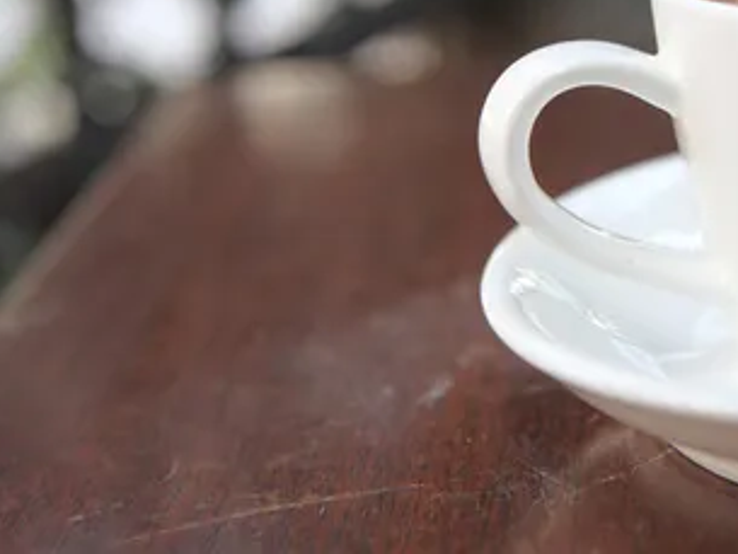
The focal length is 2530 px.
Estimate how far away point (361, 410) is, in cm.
41.5
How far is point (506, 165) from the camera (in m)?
0.392
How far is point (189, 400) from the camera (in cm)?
42.7
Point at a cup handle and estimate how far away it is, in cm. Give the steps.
Position in the image: (535, 202)
Endpoints: (526, 56), (654, 284)
Size in pixels = √((654 - 526)² + (284 - 56)²) = 261 px
Physical size ≈ 4.0 cm
Distance from the camera = focal length · physical size / size in pixels = 2530 · 4.0 / 261 = 38.8 cm
